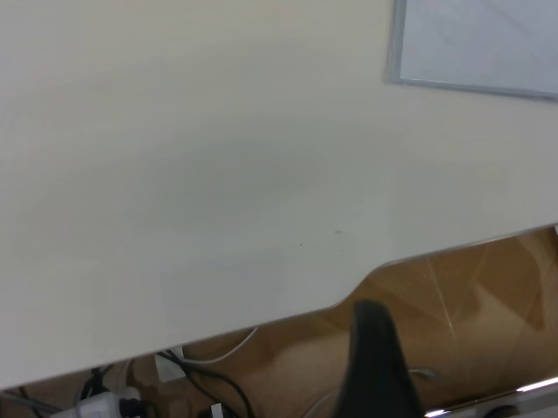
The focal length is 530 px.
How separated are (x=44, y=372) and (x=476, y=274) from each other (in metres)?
1.055

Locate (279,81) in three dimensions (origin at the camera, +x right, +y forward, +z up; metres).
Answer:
(-0.005, 0.475, 0.119)

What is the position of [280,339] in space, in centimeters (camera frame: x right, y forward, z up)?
(-1.0, 116.9, -27.2)

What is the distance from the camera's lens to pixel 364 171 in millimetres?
457

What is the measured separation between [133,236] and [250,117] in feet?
0.464

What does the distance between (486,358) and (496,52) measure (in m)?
0.890

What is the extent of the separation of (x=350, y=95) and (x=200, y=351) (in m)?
0.824

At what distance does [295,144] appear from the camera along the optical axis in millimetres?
461

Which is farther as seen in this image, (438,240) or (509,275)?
(509,275)

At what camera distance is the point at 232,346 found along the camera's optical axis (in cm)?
115.9

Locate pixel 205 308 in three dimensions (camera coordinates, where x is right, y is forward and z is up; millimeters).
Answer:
(-63, 421, -74)

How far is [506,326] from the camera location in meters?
1.225

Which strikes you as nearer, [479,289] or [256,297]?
[256,297]

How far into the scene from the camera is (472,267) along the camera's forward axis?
1256 millimetres

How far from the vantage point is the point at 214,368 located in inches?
45.17

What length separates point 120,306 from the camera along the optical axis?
418 millimetres

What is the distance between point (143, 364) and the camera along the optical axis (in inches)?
45.04

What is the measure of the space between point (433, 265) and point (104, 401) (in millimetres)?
764

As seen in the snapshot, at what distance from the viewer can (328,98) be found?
47.3cm

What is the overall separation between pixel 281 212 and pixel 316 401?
0.805 meters
